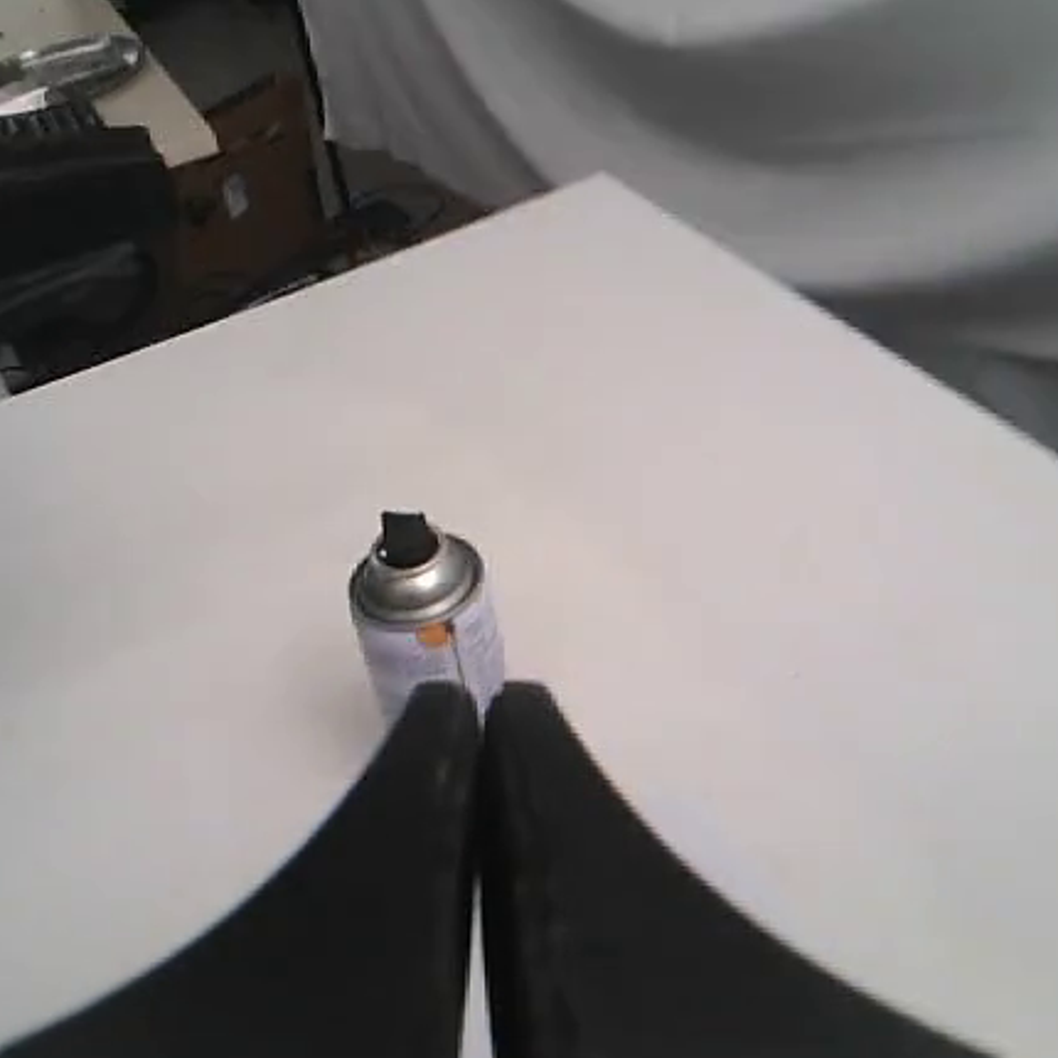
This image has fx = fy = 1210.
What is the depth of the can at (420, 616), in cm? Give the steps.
Physical size ≈ 5.7 cm
Endpoints: (358, 631), (490, 600)
Apparent size = sqrt((490 - 358)^2 + (631 - 600)^2) = 136 px
Depth = focal length * physical size / apparent size = 1210 * 5.7 / 136 = 50.7 cm
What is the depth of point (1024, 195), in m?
0.947
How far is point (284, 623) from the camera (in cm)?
71.0
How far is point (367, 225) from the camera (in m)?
3.085
